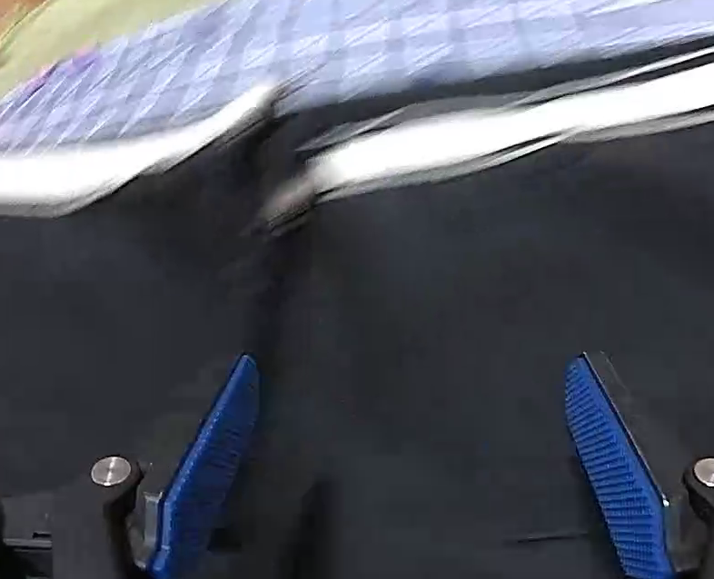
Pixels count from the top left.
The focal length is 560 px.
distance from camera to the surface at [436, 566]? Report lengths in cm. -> roughly 13.4cm
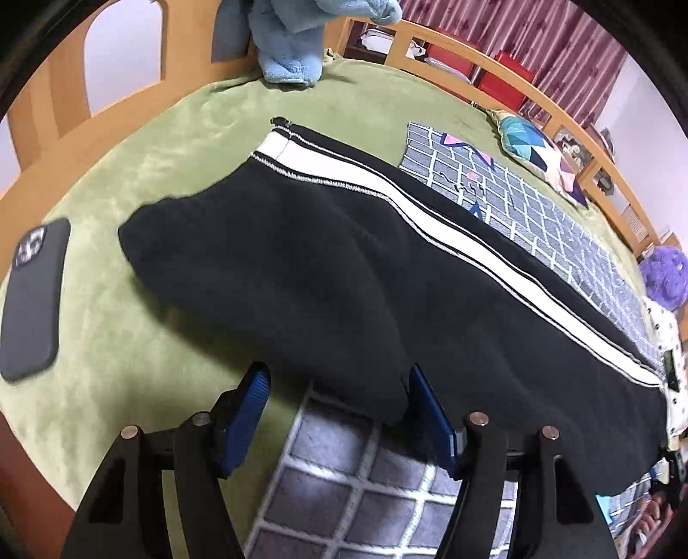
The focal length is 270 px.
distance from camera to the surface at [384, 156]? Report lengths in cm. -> roughly 29.7cm
